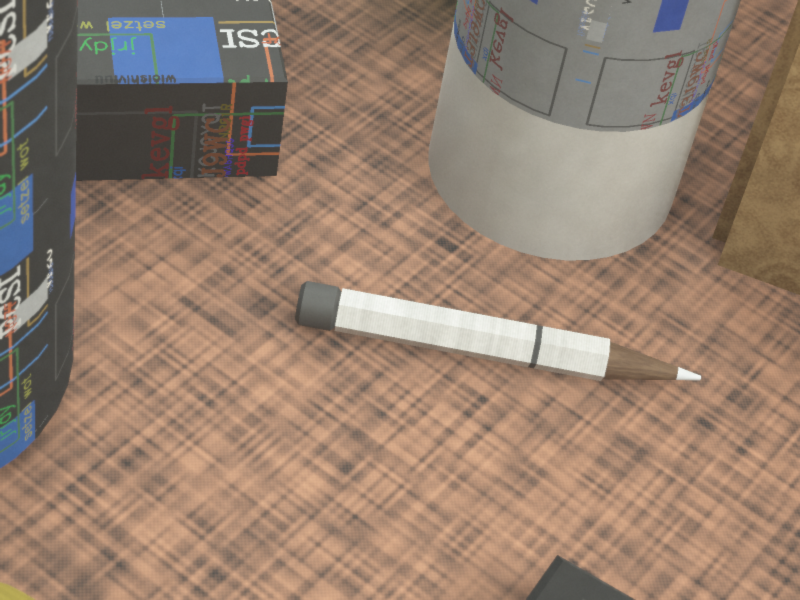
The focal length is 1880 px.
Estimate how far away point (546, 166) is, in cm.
41.2
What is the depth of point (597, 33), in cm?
38.4
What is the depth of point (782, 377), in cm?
41.6
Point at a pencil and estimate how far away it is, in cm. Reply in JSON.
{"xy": [476, 335], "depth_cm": 40.1}
